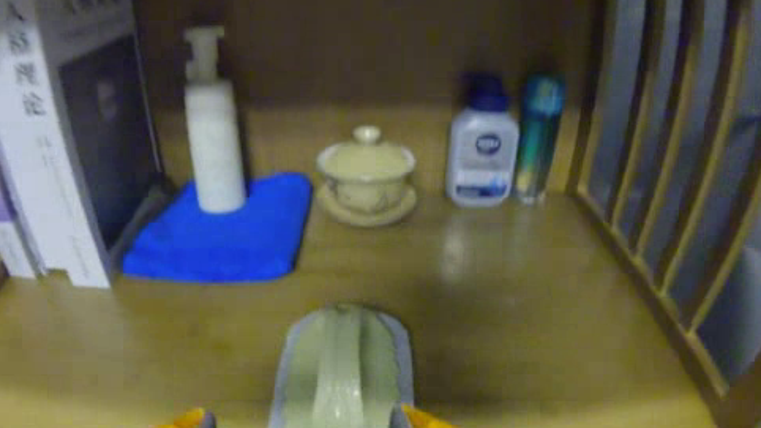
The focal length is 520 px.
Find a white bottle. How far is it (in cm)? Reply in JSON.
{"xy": [485, 128], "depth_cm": 42.6}
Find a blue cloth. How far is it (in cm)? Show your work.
Position in the image: (191, 247)
Edges: (136, 237), (304, 224)
Apparent size = sqrt((304 - 136)**2 + (237 - 224)**2) = 169 px
Actual size ~ 14.1 cm
Depth = focal length * actual size / apparent size = 520 * 14.1 / 169 = 43.4 cm
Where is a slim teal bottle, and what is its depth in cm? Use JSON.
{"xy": [542, 105], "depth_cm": 41.6}
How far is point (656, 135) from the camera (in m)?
0.332
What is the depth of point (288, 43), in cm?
42.9
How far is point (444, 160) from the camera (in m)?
0.487
